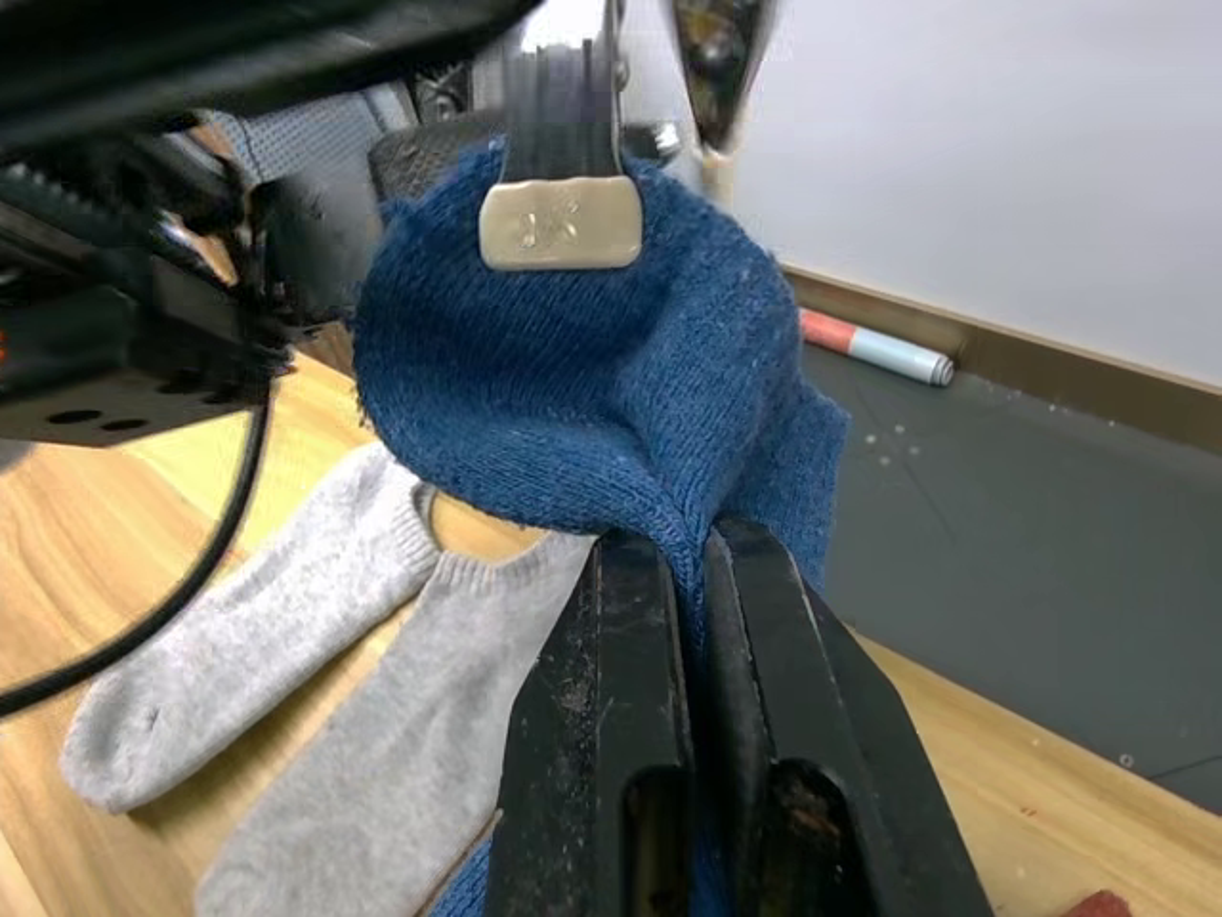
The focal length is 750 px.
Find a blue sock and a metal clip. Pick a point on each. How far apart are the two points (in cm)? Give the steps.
Blue sock: at (590, 392), depth: about 11.4 cm
Metal clip: at (560, 201), depth: about 10.4 cm
Gap across the image: about 2.6 cm
Depth gap = 11.4 - 10.4 = 1.0 cm
Straight-line distance = sqrt(gap across the image^2 + depth gap^2) = sqrt(2.6^2 + 1.0^2) = 2.8 cm
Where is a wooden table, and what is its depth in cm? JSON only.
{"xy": [115, 556], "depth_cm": 39.0}
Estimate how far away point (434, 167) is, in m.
0.120
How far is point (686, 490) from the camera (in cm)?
9.4
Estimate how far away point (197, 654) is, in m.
0.325
